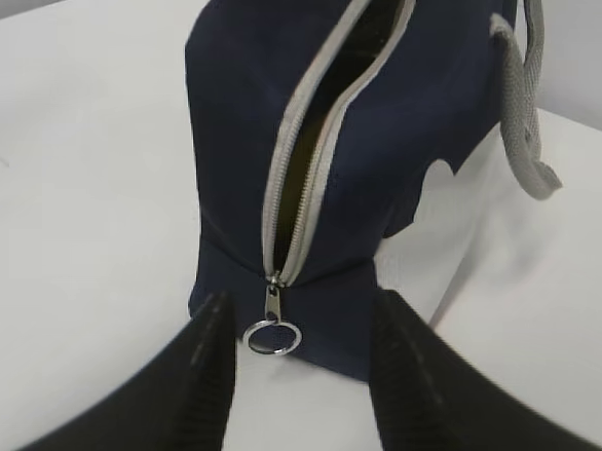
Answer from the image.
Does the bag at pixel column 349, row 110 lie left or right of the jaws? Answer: Right.
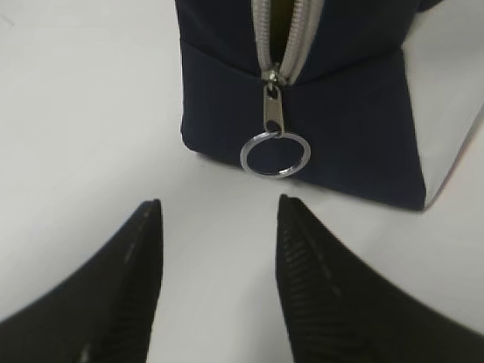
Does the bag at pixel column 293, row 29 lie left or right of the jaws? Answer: Right.
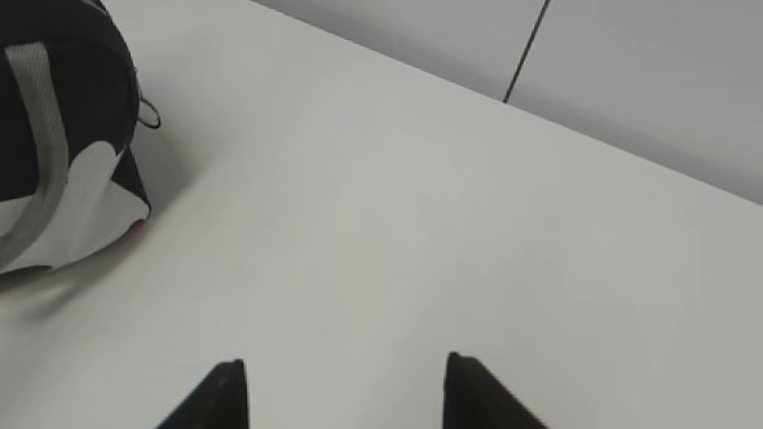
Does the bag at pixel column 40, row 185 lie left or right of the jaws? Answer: Left.
